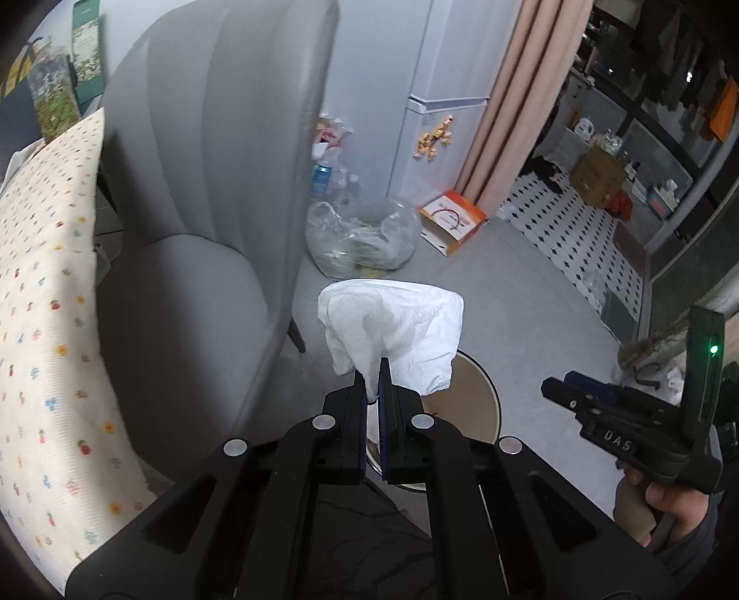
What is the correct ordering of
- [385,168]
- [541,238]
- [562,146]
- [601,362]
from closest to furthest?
[385,168] < [601,362] < [541,238] < [562,146]

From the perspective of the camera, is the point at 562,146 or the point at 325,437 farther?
the point at 562,146

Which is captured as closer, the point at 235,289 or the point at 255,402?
the point at 255,402

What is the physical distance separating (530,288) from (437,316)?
3.876 feet

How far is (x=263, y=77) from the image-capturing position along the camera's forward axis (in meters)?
0.234

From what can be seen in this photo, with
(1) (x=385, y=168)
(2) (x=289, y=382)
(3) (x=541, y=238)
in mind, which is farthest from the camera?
(3) (x=541, y=238)

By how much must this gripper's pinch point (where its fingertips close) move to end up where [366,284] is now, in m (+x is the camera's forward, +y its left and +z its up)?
(0.022, 0.001, 0.041)

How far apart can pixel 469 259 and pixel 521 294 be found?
27.2 cm

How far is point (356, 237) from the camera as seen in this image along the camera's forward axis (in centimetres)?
85.9

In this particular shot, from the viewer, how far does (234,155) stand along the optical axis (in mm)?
328

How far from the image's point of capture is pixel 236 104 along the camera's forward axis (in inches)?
10.91

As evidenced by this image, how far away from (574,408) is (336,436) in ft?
0.593

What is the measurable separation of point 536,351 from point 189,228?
116.7 cm

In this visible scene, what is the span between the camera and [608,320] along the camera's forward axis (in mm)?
1098

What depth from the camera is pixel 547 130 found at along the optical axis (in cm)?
134.6

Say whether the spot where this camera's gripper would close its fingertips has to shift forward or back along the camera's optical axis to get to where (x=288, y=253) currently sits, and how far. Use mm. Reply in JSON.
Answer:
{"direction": "forward", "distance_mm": 202}

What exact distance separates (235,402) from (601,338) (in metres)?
1.492

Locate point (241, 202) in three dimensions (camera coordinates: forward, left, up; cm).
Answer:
(37.5, 18.8, 13.8)

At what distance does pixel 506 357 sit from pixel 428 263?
46.7 cm

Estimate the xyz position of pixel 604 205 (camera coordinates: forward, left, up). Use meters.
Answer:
(1.703, -1.999, 0.767)

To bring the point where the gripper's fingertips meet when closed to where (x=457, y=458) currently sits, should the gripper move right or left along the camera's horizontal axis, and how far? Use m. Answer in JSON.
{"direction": "right", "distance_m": 0.022}

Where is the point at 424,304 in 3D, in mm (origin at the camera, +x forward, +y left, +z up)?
(148, -29, -5)

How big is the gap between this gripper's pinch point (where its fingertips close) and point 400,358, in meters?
0.016

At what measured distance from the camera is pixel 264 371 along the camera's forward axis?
1.272 feet

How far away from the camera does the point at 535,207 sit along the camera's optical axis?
147.8cm

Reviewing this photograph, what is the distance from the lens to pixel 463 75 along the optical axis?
632 mm

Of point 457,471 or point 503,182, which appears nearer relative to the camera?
point 457,471
